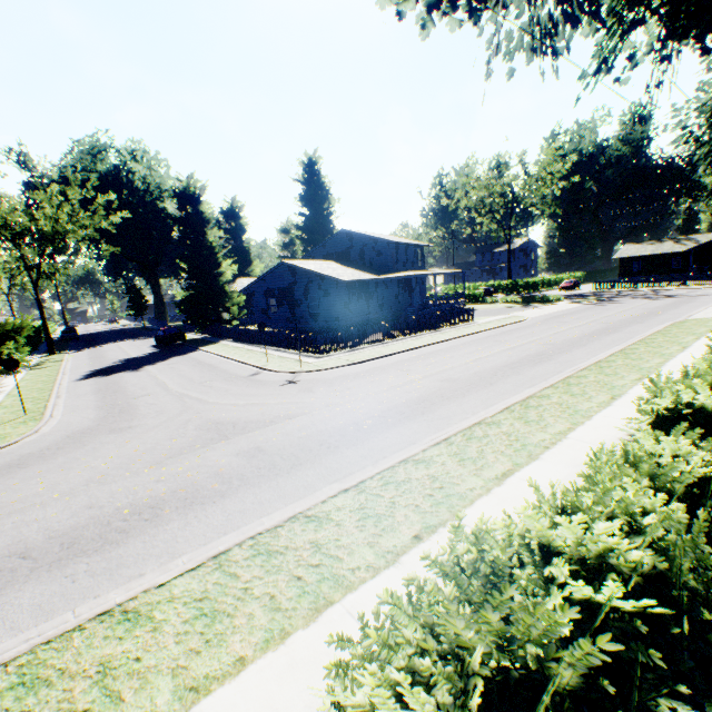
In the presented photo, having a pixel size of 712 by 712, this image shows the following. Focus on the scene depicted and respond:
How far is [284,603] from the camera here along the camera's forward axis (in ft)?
14.5

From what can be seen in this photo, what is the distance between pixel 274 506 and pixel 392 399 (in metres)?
6.17

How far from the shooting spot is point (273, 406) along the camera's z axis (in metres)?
12.5

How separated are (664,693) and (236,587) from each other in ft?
14.6

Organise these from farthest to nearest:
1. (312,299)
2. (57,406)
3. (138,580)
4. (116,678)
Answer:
(312,299) > (57,406) > (138,580) > (116,678)

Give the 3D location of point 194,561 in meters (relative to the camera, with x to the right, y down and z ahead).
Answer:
(-2.40, 3.05, 5.29)

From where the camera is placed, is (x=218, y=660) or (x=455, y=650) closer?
(x=455, y=650)

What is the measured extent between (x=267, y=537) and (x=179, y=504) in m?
2.47

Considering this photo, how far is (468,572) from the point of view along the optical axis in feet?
11.3

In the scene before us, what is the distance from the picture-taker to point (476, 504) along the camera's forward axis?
598 centimetres

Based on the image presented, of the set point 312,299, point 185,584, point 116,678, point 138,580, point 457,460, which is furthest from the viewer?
point 312,299

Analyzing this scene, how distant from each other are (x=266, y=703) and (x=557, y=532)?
326 cm

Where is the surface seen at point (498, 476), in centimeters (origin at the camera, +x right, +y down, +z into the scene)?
(270, 228, 672)

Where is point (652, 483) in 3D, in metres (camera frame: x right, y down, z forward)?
(3.98, 1.71, 4.78)

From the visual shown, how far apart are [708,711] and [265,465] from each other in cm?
734

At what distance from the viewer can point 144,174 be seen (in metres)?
56.7

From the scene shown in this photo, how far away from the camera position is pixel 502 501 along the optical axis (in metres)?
6.00

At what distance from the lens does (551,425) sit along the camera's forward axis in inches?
342

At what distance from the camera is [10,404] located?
635 inches

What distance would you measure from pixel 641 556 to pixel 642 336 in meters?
18.7

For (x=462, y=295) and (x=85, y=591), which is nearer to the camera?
(x=85, y=591)

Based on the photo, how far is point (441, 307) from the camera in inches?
1464

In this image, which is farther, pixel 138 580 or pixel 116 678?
pixel 138 580
